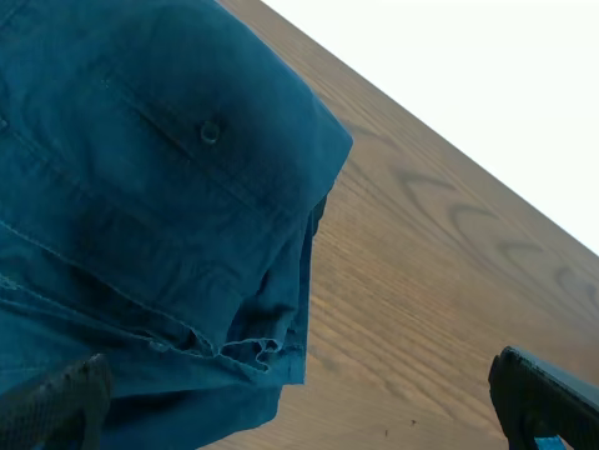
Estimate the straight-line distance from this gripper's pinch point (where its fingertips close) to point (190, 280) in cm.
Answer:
16.4

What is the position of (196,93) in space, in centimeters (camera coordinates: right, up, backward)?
(-6.8, 8.7, -26.8)

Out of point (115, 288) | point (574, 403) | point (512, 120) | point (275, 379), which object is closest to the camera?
point (574, 403)

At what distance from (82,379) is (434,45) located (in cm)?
46.7

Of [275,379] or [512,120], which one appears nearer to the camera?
[275,379]

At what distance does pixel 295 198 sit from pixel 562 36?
323 mm

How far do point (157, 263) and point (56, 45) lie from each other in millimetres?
131

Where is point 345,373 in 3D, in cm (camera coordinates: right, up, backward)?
(4.6, -14.9, -40.6)

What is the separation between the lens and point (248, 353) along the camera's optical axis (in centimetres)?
27.1

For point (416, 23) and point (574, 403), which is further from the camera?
point (416, 23)

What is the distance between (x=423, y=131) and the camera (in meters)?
0.557

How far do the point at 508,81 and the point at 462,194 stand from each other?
165 millimetres

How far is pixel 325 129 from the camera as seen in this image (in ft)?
1.072

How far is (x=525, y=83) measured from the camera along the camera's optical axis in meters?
0.448

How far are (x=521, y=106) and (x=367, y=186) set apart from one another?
207 millimetres

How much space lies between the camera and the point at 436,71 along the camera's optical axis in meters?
0.472

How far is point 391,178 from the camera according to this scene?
0.504 metres

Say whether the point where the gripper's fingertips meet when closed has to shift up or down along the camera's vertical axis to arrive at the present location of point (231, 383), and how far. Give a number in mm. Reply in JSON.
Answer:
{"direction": "down", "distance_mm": 72}

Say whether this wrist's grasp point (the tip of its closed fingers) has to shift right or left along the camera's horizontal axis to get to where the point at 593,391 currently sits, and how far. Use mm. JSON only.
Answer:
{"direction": "right", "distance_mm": 51}

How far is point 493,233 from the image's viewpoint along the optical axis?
1.914ft

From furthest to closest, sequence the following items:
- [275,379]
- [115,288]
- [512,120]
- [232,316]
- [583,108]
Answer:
[512,120], [583,108], [275,379], [232,316], [115,288]

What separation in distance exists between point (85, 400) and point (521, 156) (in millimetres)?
595

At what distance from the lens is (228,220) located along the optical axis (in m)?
0.269

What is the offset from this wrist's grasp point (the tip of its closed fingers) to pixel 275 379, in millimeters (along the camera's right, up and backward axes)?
(-17, -77, -195)

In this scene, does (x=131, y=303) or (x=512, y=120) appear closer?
(x=131, y=303)

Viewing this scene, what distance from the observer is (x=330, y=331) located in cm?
40.9

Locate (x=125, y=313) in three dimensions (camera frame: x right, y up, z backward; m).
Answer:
(-0.098, -0.050, -0.228)
